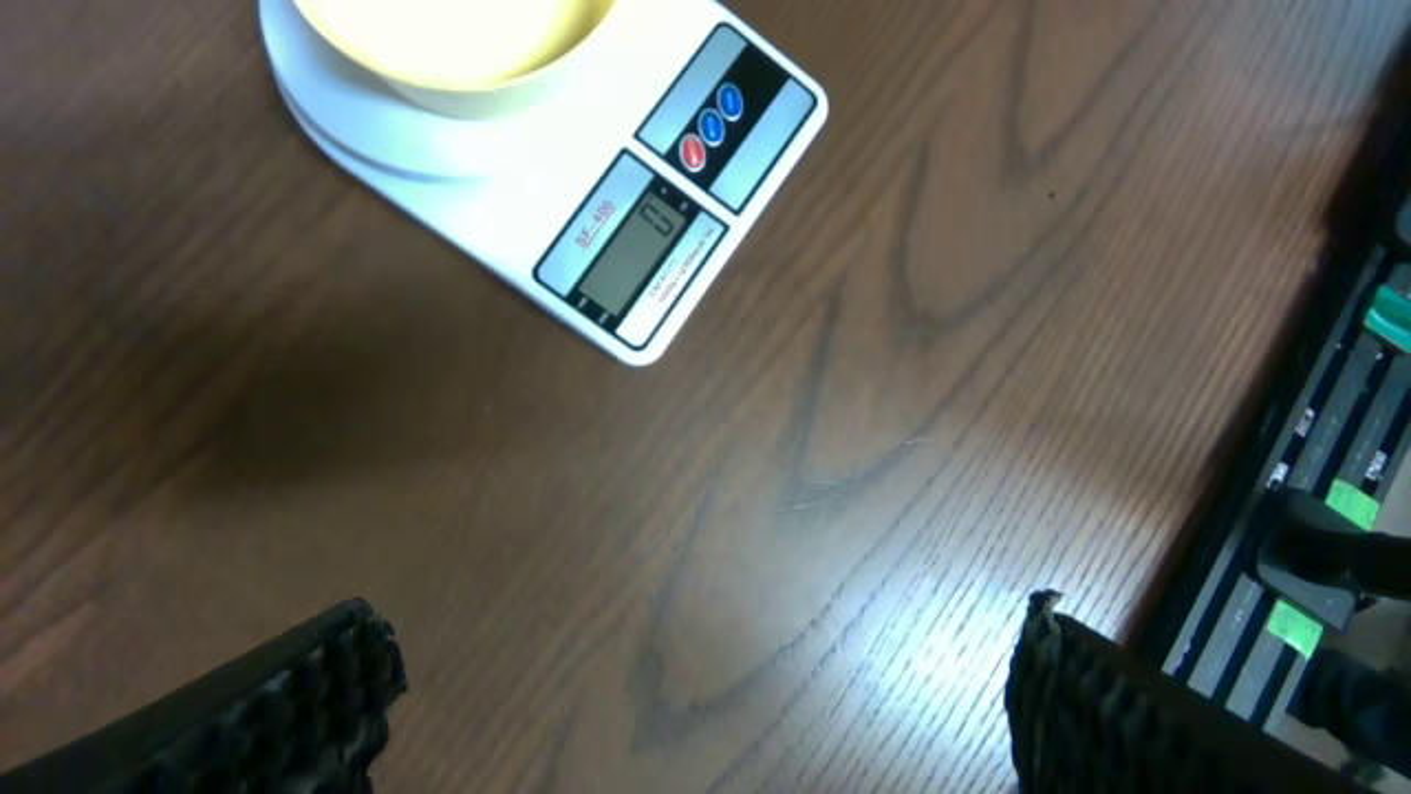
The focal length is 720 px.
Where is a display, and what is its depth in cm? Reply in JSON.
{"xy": [649, 232], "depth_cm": 30.0}
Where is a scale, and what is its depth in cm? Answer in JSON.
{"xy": [600, 184], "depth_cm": 29.6}
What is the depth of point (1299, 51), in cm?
36.6
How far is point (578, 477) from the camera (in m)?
0.305
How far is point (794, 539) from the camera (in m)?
0.313
